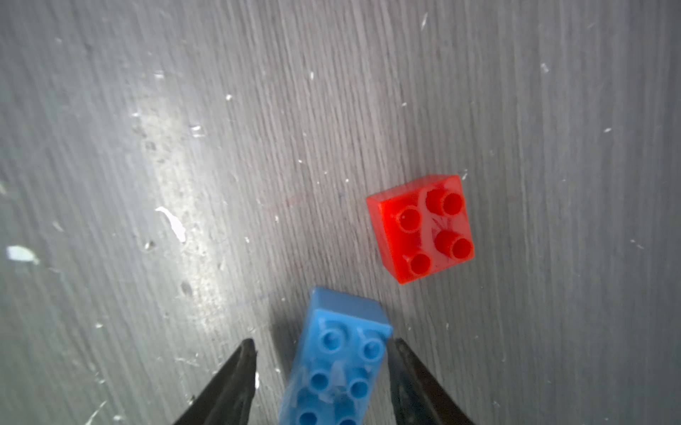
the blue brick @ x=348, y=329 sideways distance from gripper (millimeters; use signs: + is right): 6
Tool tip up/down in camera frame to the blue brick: up
